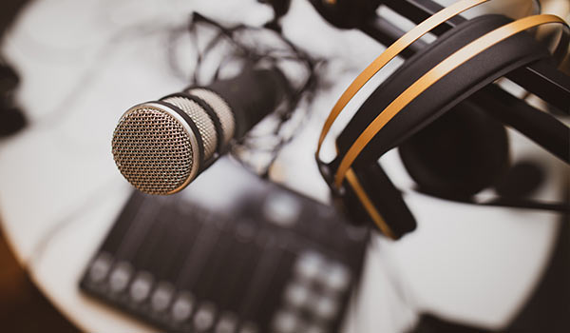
1. Quick one: the headphone headband or the gold accent on headphone at column 369, row 205, which is farther out from the camera?
The more distant is the gold accent on headphone.
2. Depth reading at the microphone grille at column 155, row 149?
Maybe 0.233 m.
3. Straight-line distance, the gold accent on headphone at column 369, row 205 to the headphone headband at column 439, row 75?
The distance is about 0.122 m.
4. Need depth of the headphone ear cup at column 457, row 153 from the camera.
Maybe 0.375 m.
5. Check which of pixel column 323, row 68 and the microphone is farther from the camera.
That would be pixel column 323, row 68.
6. Determine the distance from the microphone at column 191, row 127 to the microphone grille at column 155, row 149.
About 0.024 m.
7. Is pixel column 298, row 5 nearer the camera than pixel column 533, row 164 is? Yes or no?
yes
8. Distance of pixel column 280, row 262 from the lens?
0.455 m, roughly.
